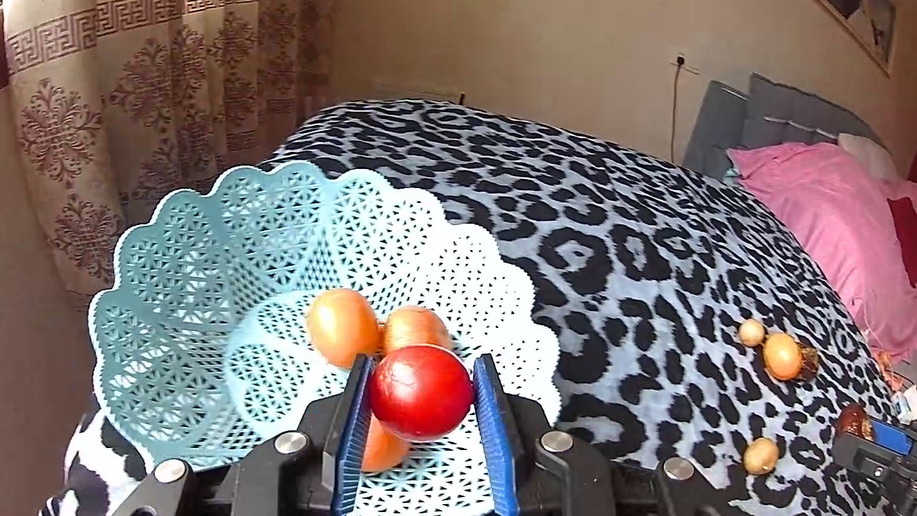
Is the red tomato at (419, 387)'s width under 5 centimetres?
Yes.
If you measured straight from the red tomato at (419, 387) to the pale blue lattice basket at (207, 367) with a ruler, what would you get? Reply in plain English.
The pale blue lattice basket at (207, 367) lies at a distance from the red tomato at (419, 387) of about 13.1 centimetres.
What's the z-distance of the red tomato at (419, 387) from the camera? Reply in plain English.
The depth of the red tomato at (419, 387) is 10.6 centimetres.
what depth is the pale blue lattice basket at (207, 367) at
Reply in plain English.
The camera is separated from the pale blue lattice basket at (207, 367) by 17.9 centimetres.
